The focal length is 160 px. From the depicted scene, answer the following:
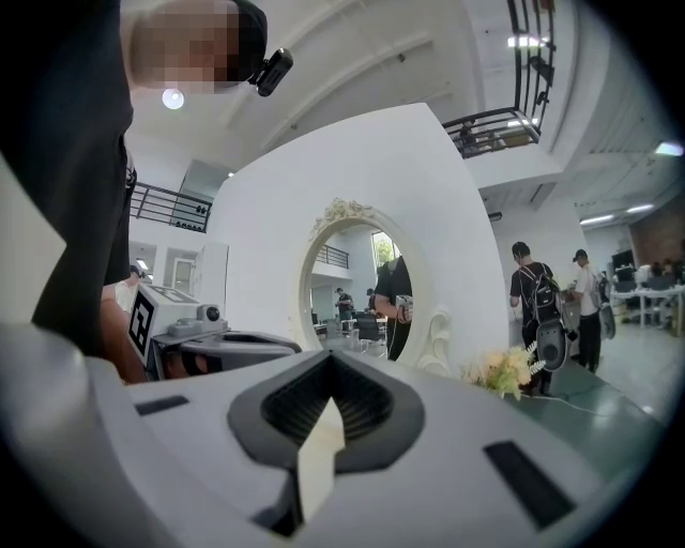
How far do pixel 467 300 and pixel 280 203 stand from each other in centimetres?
107.1

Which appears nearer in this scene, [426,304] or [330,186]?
[426,304]

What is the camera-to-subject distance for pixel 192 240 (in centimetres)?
252.9

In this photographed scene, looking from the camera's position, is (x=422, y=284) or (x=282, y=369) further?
(x=422, y=284)

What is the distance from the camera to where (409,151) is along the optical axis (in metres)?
0.50

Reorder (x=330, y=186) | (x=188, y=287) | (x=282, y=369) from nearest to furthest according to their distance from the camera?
(x=282, y=369)
(x=330, y=186)
(x=188, y=287)

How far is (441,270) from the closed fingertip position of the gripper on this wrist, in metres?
0.42

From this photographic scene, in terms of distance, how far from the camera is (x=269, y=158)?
1287mm

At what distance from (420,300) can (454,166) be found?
0.46m

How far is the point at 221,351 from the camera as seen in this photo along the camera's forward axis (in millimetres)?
111

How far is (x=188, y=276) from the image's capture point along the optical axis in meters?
1.90

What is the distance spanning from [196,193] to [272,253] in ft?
15.23

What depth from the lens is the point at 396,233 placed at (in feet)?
1.57

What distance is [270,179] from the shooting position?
115.4 cm

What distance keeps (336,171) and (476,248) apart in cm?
66.8

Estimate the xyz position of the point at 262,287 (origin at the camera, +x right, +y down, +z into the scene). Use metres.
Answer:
(-0.476, 0.081, 0.952)

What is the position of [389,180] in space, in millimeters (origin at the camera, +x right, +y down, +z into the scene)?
(183, -346, 532)

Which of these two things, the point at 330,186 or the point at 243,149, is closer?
the point at 330,186

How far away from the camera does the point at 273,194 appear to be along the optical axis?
1.06 meters

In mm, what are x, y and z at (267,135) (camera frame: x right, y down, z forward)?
(-2052, -3959, 3530)

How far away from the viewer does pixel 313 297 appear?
0.73 m

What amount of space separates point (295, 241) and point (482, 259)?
766 mm

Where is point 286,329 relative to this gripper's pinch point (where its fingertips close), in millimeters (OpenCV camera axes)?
(-258, 222, 660)

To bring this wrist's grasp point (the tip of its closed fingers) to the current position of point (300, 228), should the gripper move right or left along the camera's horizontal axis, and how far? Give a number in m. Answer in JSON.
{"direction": "left", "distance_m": 0.191}

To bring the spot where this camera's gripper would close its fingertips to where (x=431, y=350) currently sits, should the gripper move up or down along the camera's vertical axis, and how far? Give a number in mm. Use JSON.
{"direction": "down", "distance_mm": 157}

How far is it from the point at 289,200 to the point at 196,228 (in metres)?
3.53

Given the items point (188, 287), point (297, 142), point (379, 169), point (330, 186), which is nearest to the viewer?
point (379, 169)
